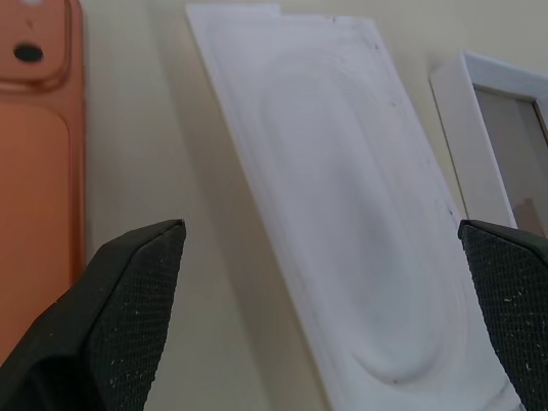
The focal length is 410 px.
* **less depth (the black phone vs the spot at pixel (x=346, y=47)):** No black phone in view.
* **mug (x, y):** Mug not found.
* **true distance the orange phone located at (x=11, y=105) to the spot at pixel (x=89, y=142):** 0.021m.
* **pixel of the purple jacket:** No purple jacket visible.
